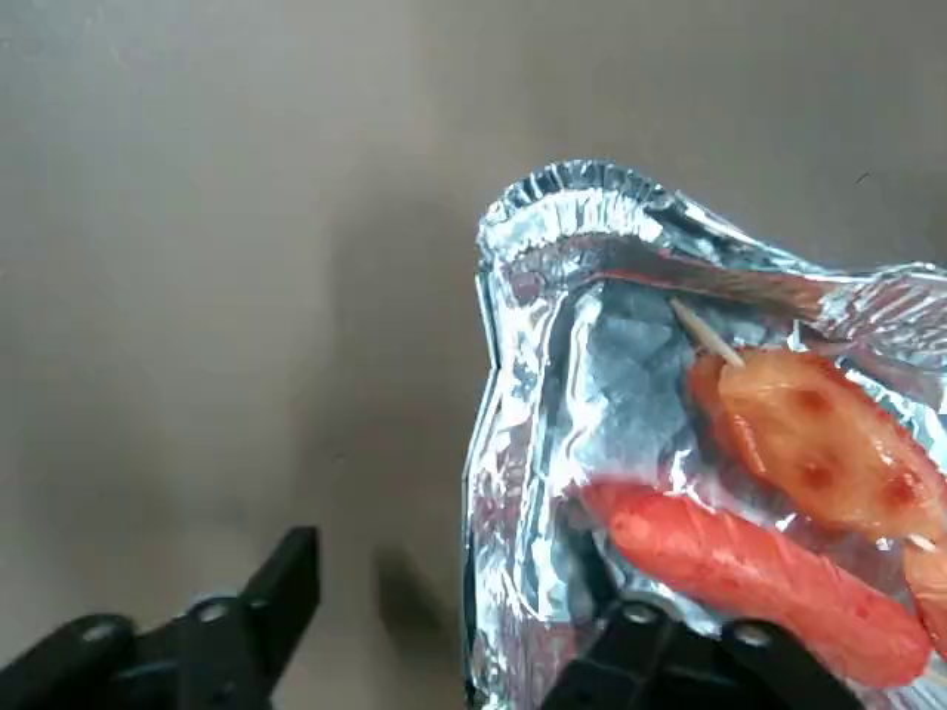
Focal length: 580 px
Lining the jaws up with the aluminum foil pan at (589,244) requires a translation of four centimetres to the right and eight centimetres up.
